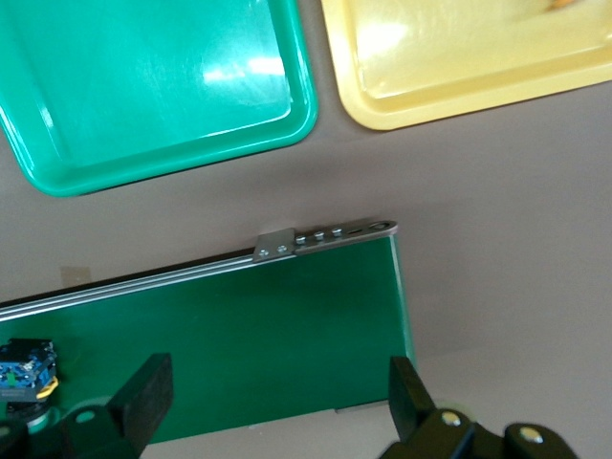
Pixel (x=448, y=421) is how far from the camera, in centimeters? 10.3
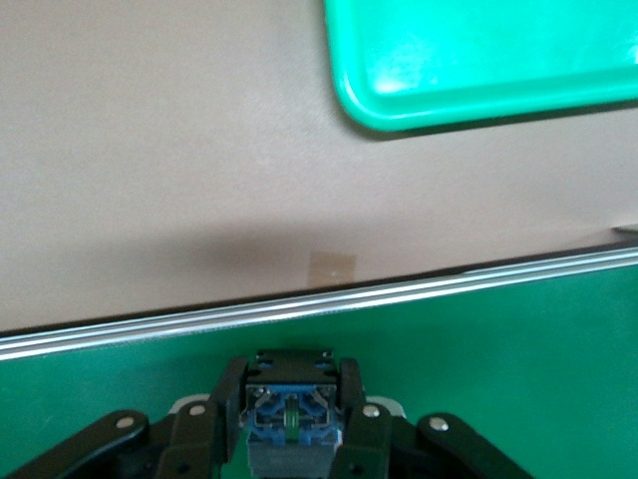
Pixel (x=19, y=105) is how far from the camera, in centimeters? 22.2
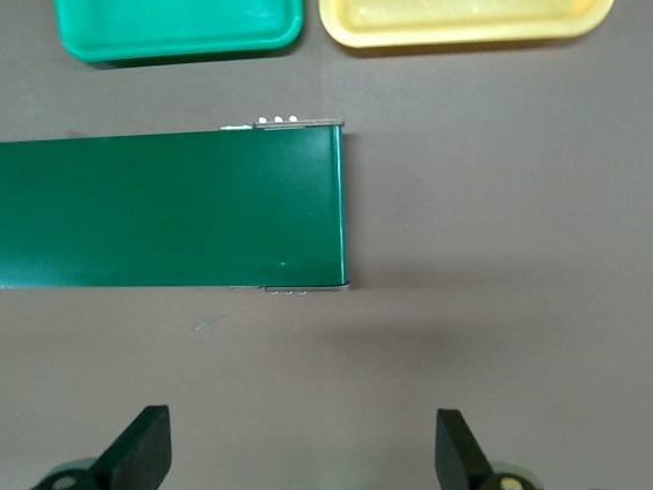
Pixel (x=286, y=140) is how far from the camera, in centimeters? 41.8
